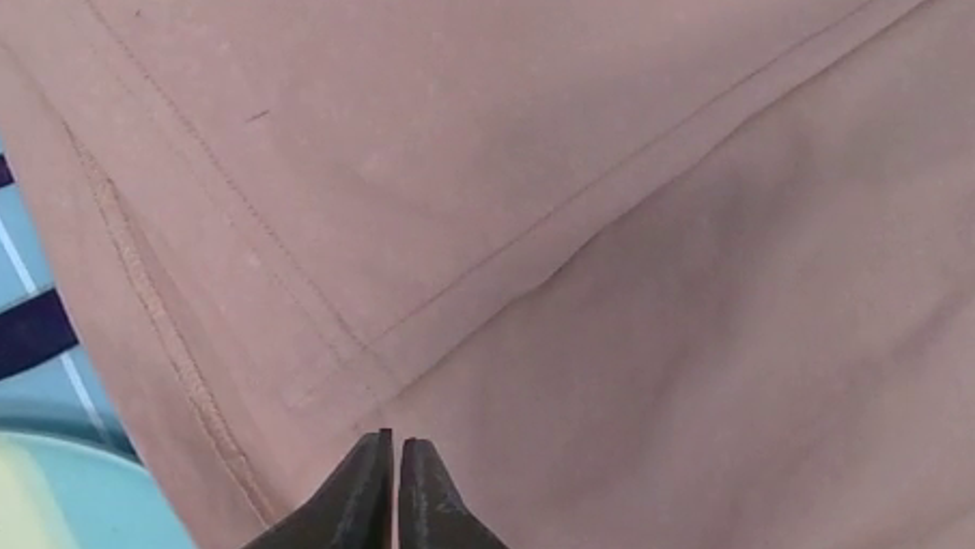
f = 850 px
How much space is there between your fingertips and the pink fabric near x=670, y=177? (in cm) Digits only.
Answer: 11.2
